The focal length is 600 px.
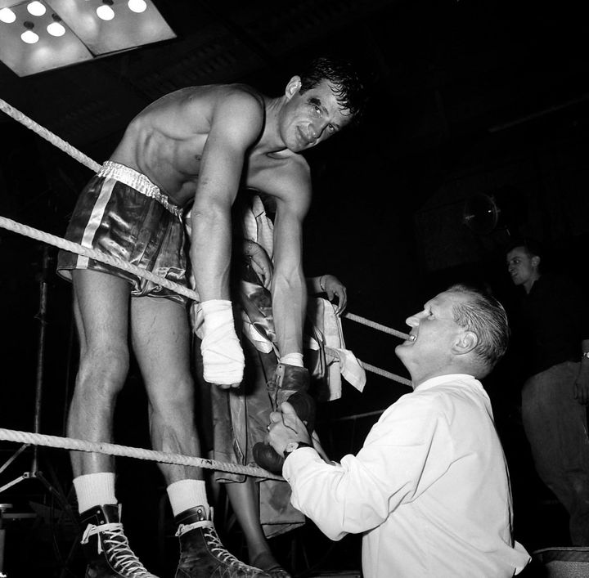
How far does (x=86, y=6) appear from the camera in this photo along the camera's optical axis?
2.92 meters

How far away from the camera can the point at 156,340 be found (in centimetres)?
165

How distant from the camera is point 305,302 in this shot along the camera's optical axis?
1.94 meters

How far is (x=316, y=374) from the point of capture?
2111mm

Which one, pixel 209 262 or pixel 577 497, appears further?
pixel 577 497

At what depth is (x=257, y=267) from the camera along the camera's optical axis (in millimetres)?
2230

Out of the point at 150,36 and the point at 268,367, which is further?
the point at 150,36

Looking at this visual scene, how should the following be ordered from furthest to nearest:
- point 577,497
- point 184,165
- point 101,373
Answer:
point 577,497 → point 184,165 → point 101,373

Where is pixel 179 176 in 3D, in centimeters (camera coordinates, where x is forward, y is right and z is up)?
(173, -33, 33)

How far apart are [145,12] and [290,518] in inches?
94.3

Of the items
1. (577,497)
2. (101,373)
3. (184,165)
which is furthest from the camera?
(577,497)

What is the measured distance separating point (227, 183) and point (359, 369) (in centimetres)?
98

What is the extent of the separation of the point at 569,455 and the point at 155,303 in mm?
2065

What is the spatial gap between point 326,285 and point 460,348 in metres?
1.15

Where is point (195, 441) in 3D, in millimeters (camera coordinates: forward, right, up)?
(1576, -260, -400)

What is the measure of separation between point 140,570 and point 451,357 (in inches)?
33.3

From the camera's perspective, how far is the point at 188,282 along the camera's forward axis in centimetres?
183

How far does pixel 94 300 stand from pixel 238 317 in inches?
22.5

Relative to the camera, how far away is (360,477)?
3.93 ft

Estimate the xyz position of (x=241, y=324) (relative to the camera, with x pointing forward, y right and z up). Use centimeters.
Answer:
(198, -17, -12)

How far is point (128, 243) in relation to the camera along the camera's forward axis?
5.20ft

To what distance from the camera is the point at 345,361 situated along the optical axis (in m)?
2.25

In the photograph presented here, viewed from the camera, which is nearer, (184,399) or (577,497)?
(184,399)
